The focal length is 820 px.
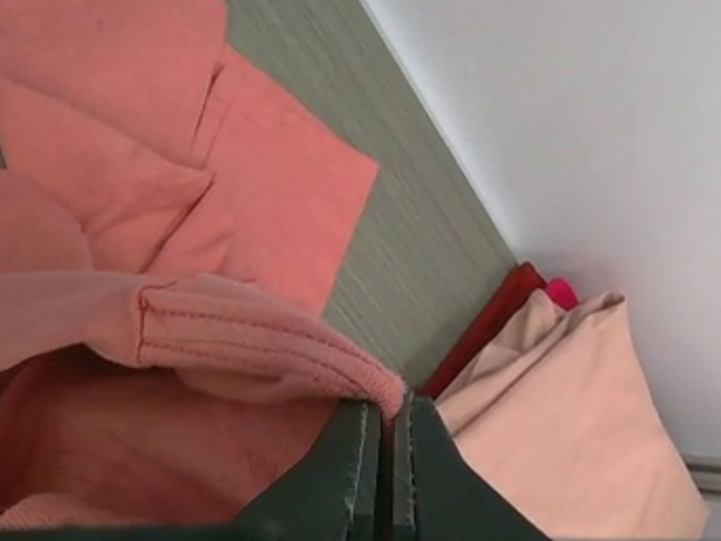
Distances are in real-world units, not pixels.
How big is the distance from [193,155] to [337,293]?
135 millimetres

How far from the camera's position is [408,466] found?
10.0cm

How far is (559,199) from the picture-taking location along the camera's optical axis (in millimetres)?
639

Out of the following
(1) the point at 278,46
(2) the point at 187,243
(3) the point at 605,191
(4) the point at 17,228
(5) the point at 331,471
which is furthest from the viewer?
(3) the point at 605,191

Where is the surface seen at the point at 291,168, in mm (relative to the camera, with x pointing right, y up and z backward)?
(-45, 67, -547)

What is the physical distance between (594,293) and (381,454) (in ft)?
1.991

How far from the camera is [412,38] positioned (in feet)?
2.019

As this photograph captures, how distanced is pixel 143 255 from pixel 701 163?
1.198 ft

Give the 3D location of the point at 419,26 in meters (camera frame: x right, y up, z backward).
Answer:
(0.044, 0.180, -0.610)

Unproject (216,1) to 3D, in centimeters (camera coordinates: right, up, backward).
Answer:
(-8.9, 16.7, -52.1)

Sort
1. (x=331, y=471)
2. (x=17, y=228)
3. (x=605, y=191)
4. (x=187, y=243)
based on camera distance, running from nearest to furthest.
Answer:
(x=331, y=471) < (x=17, y=228) < (x=187, y=243) < (x=605, y=191)

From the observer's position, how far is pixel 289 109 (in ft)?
1.801

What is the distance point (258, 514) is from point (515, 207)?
608mm

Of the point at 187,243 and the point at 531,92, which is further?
the point at 531,92

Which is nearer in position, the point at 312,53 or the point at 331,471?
the point at 331,471

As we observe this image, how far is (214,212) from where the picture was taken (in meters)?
0.503

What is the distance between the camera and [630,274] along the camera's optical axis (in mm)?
647

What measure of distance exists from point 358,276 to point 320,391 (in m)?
0.430

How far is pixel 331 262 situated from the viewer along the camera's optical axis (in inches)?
22.01

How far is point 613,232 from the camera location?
629mm

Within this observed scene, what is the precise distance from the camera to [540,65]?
1.864 feet

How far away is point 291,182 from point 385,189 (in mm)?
83
